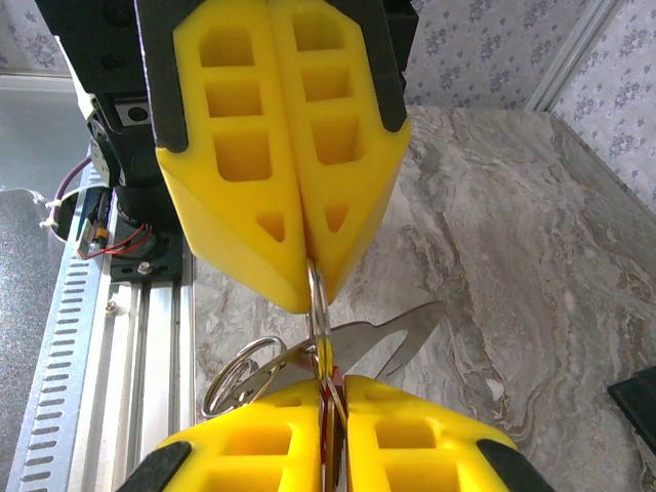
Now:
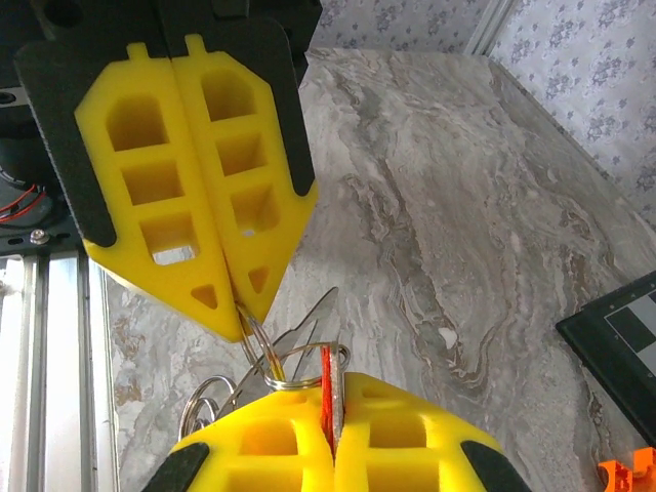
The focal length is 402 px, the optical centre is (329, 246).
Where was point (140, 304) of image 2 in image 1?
[221, 333]
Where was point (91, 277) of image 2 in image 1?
[182, 305]
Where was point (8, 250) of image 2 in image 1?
[121, 277]
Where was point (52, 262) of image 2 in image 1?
[153, 290]
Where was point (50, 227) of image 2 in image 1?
[153, 260]
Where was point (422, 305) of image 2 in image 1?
[471, 356]
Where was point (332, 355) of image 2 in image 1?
moved
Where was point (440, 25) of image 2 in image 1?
[502, 83]
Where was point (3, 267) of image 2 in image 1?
[116, 291]
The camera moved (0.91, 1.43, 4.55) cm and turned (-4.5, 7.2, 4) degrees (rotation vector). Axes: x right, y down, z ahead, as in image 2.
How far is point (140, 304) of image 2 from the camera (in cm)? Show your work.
In image 1: (221, 333)
Lens distortion: small
Corrected for the turn = (221, 333) rotated by (4.5, -7.2, -4) degrees = (172, 313)
Disparity in x = 172 - 140 = 32 px
Pixels from centre = 172 - 329 = -157 px
Depth = (focal length * move right - pixels from centre * move ahead) / disparity = (402 * 0.91 - (-157) * 4.55) / 32 = (365.82 - (-714.35)) / 32 = 1080.17 / 32 = 33.8 cm
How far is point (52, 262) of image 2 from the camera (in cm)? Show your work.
In image 1: (153, 290)
Lens distortion: small
Corrected for the turn = (153, 290) rotated by (4.5, -7.2, -4) degrees = (93, 275)
Disparity in x = 93 - 52 = 41 px
Pixels from centre = 93 - 329 = -236 px
Depth = (focal length * move right - pixels from centre * move ahead) / disparity = (402 * 0.91 - (-236) * 4.55) / 41 = (365.82 - (-1073.8)) / 41 = 1439.62 / 41 = 35.1 cm
